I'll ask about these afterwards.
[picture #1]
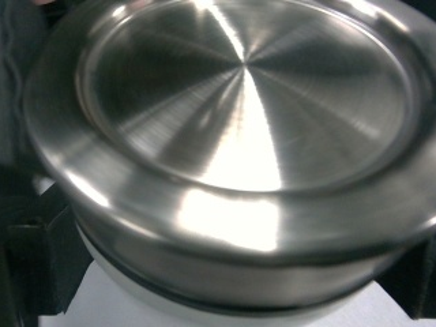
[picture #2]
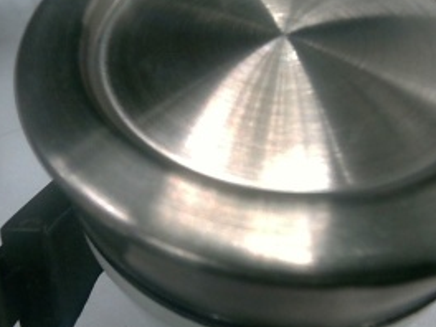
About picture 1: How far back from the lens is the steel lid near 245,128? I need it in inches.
2.7 inches.
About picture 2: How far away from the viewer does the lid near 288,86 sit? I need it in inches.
2.9 inches.
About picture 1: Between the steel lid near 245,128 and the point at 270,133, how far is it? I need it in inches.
0.2 inches.
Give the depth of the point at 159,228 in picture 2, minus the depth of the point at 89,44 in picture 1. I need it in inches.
-1.1 inches.
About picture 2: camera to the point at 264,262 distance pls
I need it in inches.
2.0 inches.
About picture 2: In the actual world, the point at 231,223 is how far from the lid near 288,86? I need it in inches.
1.3 inches.
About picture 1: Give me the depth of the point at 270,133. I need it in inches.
2.7 inches.
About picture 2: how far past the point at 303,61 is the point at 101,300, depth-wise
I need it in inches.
3.6 inches.
